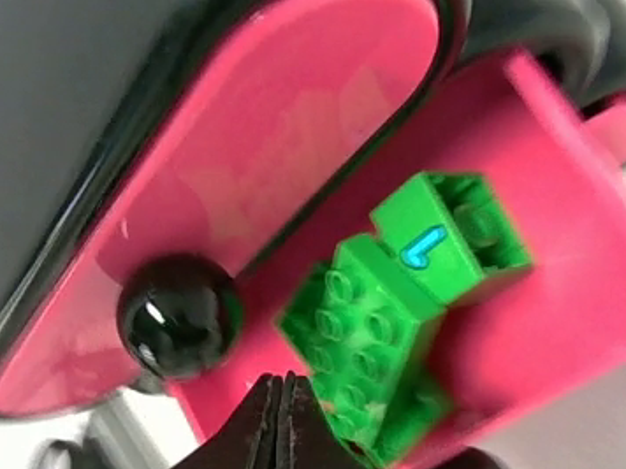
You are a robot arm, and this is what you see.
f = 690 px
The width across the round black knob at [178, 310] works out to 3.0 cm.
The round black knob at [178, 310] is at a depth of 15.7 cm.
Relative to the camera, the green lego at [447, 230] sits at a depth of 16.9 cm.
